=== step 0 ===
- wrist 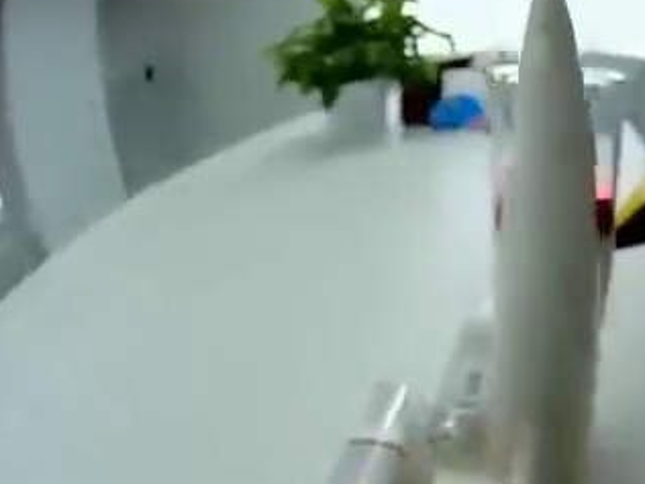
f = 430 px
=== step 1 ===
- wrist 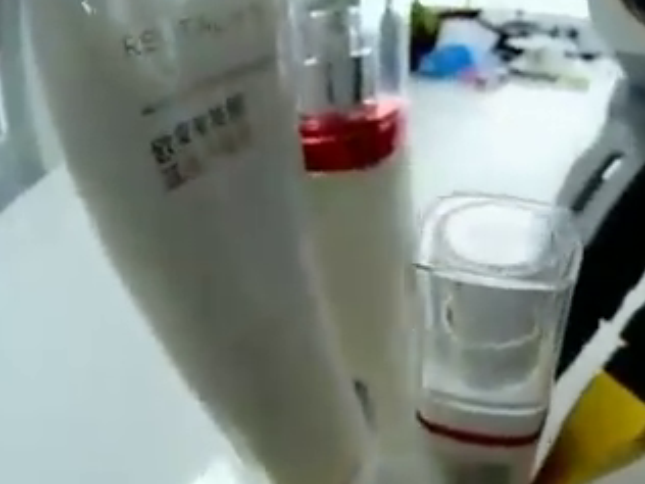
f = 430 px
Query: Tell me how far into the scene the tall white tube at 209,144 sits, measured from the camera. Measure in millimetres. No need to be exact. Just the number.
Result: 71
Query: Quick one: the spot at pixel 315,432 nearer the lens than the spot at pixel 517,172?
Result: Yep
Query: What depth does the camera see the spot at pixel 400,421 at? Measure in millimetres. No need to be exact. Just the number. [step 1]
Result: 159
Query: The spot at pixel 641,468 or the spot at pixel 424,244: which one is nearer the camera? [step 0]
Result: spot at pixel 641,468
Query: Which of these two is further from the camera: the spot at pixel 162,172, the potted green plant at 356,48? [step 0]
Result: spot at pixel 162,172
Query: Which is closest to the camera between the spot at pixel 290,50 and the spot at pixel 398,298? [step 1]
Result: spot at pixel 290,50
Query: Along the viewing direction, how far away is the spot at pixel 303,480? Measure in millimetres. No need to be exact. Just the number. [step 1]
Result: 106
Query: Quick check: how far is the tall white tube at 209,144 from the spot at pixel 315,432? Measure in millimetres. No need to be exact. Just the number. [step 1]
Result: 72
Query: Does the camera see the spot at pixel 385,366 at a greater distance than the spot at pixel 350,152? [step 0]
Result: Nope
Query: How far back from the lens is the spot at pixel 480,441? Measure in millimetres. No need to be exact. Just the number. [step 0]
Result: 172
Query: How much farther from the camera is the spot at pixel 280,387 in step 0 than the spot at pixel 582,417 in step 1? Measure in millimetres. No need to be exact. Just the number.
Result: 179
